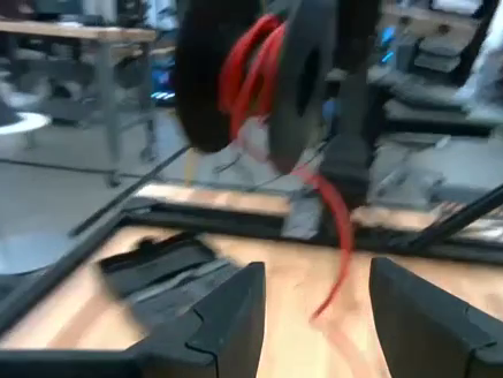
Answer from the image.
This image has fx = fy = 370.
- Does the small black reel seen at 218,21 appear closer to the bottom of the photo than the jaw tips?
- No
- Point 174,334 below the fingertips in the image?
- Yes
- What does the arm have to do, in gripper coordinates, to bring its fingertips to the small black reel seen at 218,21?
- 0.032 metres left, then 0.071 metres up, then 0.033 metres forward
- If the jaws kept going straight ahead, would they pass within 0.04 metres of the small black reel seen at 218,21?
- No
